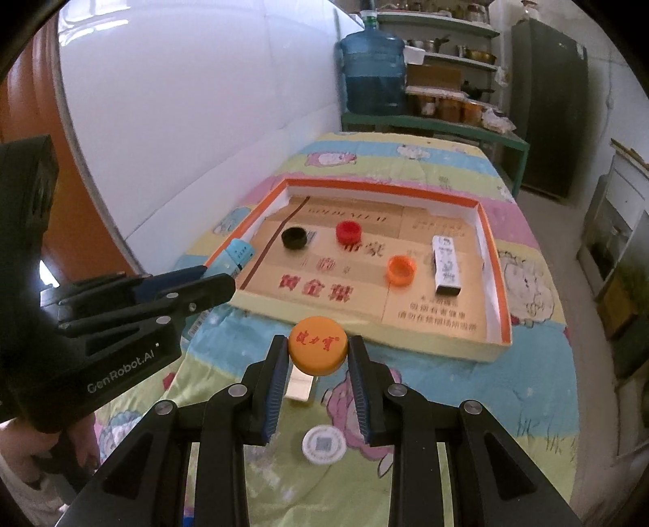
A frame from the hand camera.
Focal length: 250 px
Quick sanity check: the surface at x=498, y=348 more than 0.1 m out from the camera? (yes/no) yes
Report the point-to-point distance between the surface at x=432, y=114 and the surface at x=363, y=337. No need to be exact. My estimate is 1.03 m.
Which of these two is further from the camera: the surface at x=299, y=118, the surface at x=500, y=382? I'd go with the surface at x=299, y=118.
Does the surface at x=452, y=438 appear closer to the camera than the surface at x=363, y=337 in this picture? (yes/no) yes
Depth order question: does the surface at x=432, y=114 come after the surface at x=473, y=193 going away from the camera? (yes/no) yes
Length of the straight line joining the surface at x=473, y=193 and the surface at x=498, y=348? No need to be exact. Close to 0.33 m.
